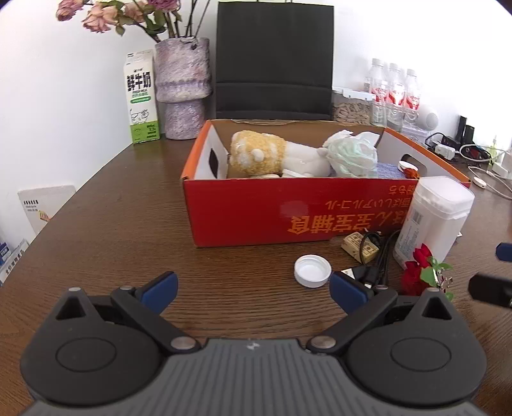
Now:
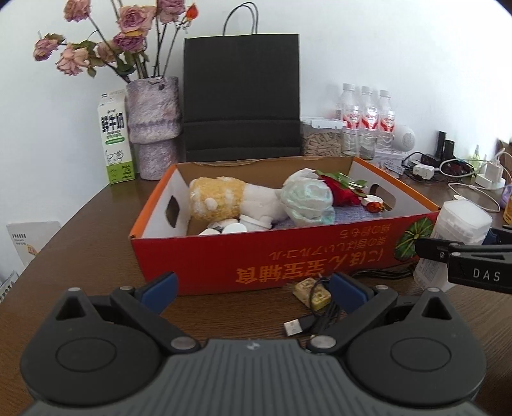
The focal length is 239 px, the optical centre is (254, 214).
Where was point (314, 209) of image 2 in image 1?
[362, 166]
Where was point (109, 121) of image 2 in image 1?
[135, 79]
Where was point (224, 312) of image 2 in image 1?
[275, 262]
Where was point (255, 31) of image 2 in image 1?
[288, 0]
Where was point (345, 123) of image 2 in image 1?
[374, 96]
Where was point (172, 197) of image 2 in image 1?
[211, 149]
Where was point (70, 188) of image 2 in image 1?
[88, 150]
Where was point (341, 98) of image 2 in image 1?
[370, 72]
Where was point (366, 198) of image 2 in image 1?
[403, 164]
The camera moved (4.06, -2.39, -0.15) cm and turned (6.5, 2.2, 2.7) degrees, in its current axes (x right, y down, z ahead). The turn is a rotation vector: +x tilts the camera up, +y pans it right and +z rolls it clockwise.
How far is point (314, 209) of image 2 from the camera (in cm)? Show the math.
Same point in image 1: (362, 166)
Lens distortion: too large to triangulate
Depth ≈ 25.9 cm
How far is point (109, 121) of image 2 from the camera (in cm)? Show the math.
Same point in image 1: (135, 79)
Lens distortion: too large to triangulate
Depth ≈ 46.7 cm
